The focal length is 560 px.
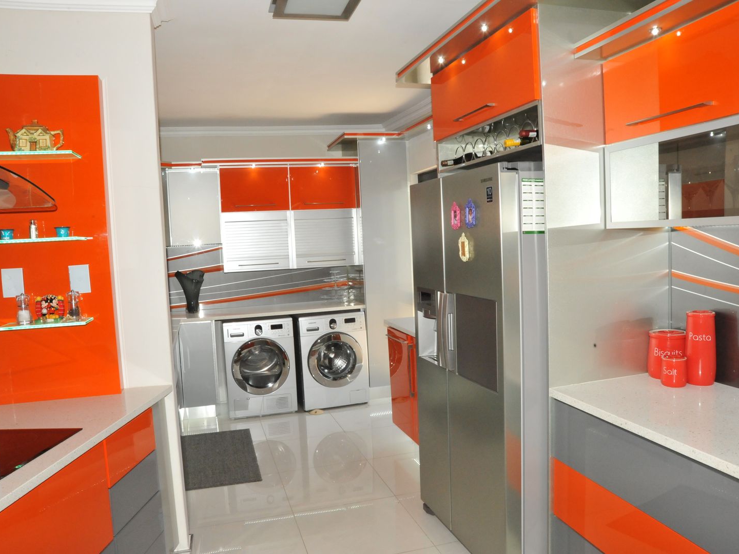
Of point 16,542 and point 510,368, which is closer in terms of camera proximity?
point 16,542

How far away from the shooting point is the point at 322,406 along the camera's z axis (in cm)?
504

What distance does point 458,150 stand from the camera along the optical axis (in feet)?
9.50

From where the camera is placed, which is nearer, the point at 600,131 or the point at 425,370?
the point at 600,131

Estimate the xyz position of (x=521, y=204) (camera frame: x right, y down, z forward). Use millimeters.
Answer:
(592, -284, 2178)

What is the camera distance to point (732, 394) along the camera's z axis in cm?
207

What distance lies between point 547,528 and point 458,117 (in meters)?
1.86

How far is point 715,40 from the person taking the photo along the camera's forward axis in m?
1.74

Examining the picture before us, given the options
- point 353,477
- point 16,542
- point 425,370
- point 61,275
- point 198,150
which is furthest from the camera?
point 198,150

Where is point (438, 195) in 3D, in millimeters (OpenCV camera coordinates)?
(329, -391, 2682)

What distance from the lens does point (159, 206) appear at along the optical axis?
2.63 meters

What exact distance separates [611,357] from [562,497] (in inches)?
23.5

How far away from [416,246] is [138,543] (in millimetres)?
1838

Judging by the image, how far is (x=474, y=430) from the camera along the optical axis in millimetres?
2487

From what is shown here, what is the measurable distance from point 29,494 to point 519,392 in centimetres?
170

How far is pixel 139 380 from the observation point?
2.64 meters

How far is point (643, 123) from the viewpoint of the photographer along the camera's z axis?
2.02m

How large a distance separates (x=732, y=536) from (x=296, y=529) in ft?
7.02

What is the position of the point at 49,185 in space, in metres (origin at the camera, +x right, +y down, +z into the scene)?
(-1.41, -0.40, 2.45)

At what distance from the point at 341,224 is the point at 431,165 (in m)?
1.10

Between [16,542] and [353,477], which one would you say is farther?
[353,477]

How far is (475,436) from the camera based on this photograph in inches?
97.7

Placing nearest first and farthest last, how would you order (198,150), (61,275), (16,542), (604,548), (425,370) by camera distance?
(16,542) → (604,548) → (61,275) → (425,370) → (198,150)
